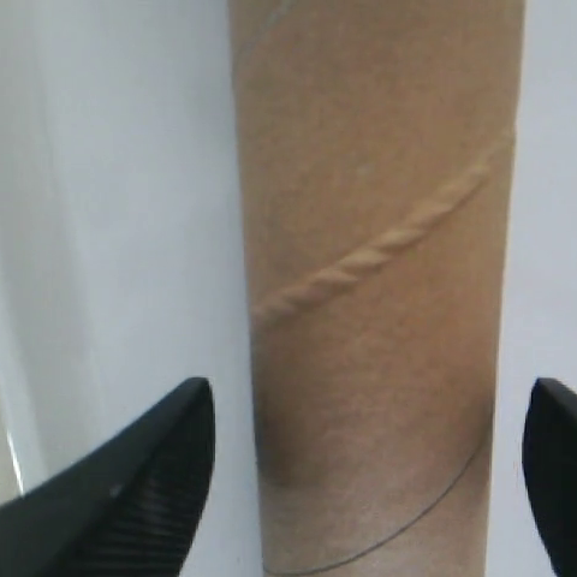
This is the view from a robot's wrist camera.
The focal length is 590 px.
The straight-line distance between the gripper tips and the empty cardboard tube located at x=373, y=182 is 0.056 meters.
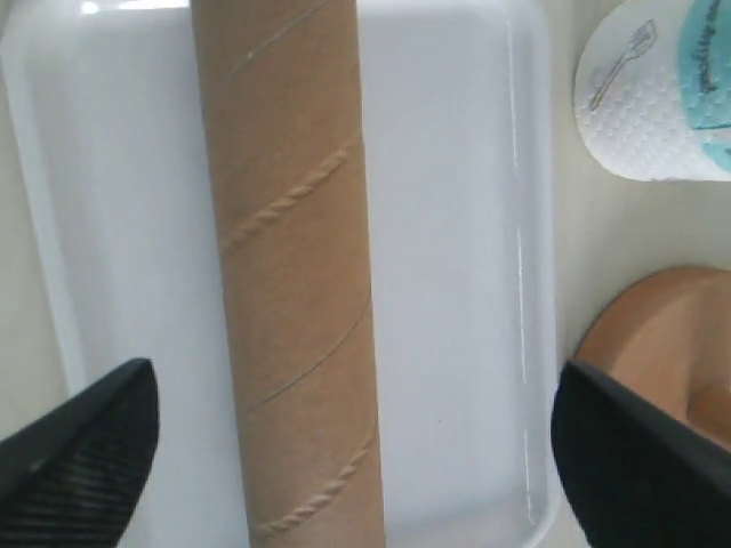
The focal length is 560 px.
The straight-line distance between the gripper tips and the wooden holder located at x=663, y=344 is 0.188 meters.
